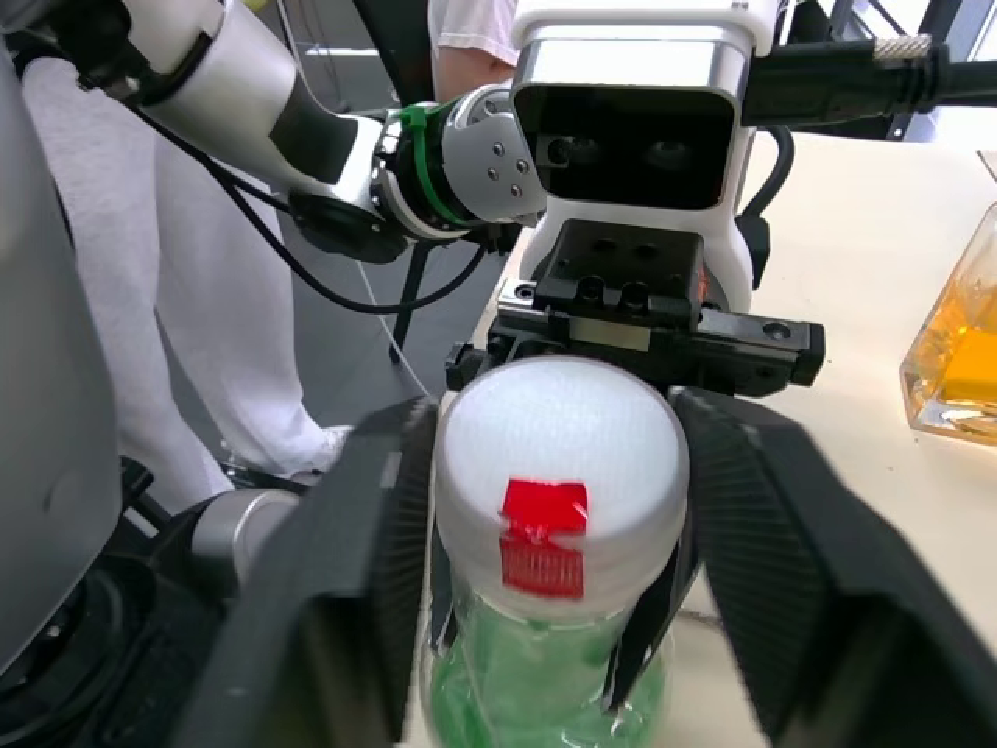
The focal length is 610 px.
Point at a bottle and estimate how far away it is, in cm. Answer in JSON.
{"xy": [563, 460], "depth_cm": 8.7}
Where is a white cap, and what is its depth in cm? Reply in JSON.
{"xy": [546, 432], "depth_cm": 9.1}
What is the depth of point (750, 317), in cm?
13.4
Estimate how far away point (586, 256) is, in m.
0.140
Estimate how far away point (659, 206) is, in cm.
12.9
